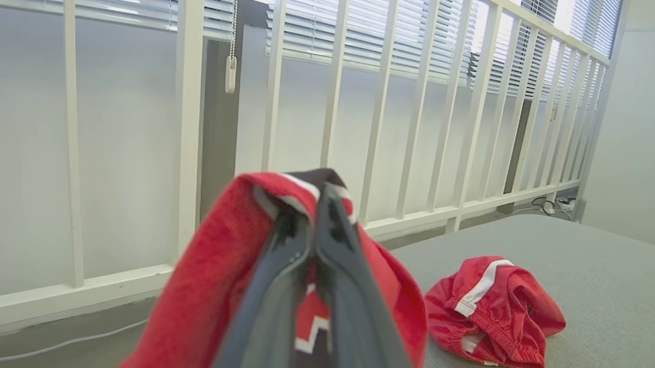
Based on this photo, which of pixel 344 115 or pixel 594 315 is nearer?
pixel 594 315

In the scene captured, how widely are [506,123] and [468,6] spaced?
0.768m

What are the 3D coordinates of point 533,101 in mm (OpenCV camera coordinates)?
(1094, -439, 1991)

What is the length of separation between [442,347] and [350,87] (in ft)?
2.789

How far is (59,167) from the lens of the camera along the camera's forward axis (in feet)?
2.466

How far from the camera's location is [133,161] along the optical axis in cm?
86.0

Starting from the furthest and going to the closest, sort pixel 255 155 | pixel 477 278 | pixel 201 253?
pixel 255 155
pixel 477 278
pixel 201 253

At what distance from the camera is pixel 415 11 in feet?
3.904

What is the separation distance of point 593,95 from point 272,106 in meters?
2.783

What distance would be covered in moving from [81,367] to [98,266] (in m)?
0.264

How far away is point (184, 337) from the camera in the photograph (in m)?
0.077

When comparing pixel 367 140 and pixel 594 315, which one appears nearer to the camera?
pixel 594 315

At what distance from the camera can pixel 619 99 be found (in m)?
2.569

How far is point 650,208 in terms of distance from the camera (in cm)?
248.1

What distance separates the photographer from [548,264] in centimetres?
77.5

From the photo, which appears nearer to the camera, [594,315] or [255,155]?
[594,315]

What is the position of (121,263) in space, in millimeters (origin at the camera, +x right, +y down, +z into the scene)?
(-532, 208, 897)

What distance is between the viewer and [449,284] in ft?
1.766

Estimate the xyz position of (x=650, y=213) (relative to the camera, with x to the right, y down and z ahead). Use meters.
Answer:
(2.133, 0.196, 2.483)

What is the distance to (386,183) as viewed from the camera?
1368 millimetres

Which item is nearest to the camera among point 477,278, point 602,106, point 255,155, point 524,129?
point 477,278

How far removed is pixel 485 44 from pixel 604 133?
1.754 meters

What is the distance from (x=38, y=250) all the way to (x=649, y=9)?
11.352ft
